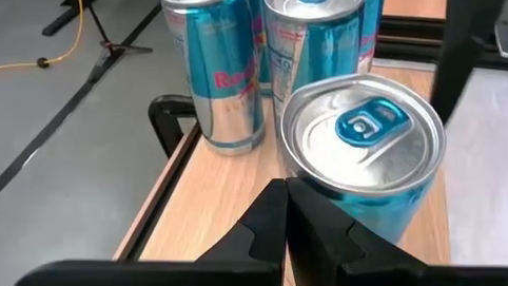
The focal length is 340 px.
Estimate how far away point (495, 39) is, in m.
0.39
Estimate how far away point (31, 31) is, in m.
2.37
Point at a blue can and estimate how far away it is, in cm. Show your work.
Position in the image: (363, 154)
Opposite edges: (287, 100), (430, 183)
Size in the image = √((430 - 287)² + (183 - 100)²) = 165 px
Actual size ≈ 5.4 cm
Depth = focal length × actual size / size in the image = 340 × 5.4 / 165 = 11.1 cm
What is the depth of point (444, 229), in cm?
21.7
